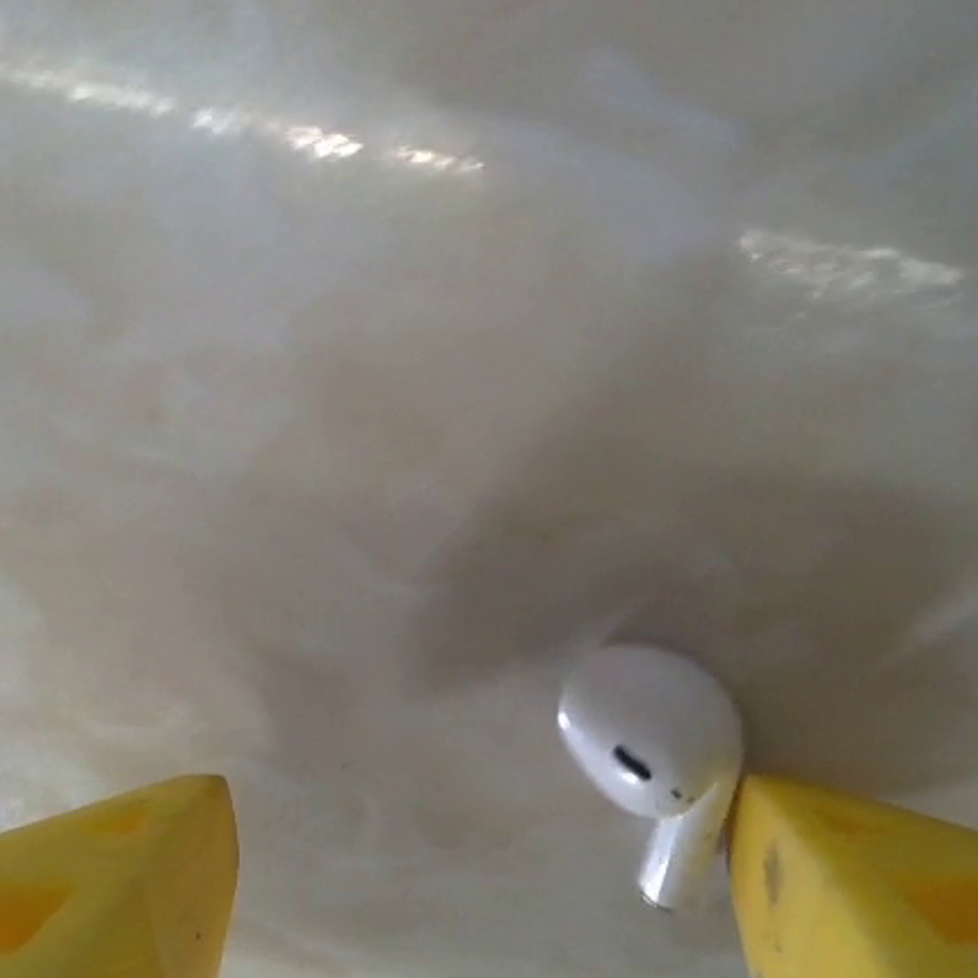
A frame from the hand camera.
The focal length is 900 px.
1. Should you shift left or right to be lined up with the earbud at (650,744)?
Right.
